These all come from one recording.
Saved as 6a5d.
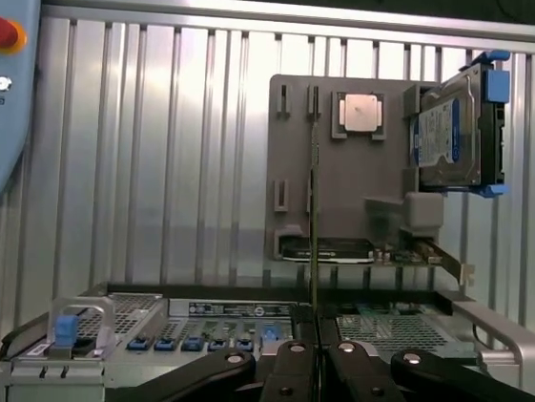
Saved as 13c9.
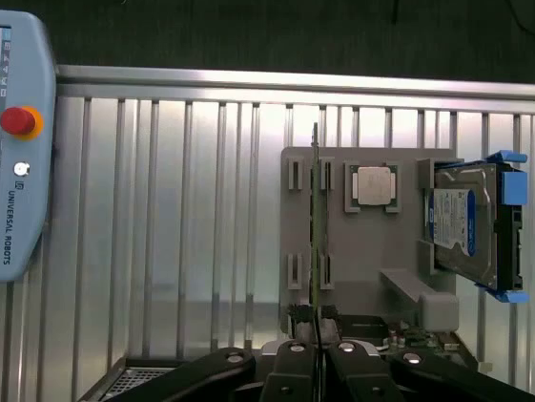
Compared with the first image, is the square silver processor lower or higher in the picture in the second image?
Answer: Lower.
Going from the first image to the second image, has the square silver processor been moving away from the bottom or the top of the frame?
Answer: The top.
